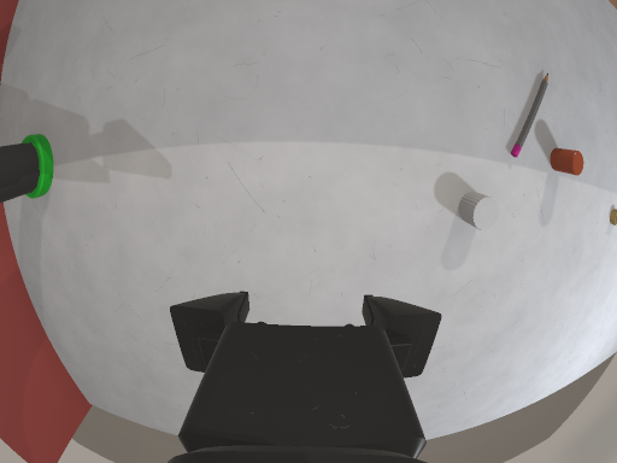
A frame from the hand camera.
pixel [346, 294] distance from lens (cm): 27.3
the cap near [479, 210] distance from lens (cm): 21.4
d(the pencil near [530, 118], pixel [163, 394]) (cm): 66.8
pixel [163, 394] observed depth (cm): 34.4
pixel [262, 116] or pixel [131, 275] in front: pixel [262, 116]
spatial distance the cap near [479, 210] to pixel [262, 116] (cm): 22.2
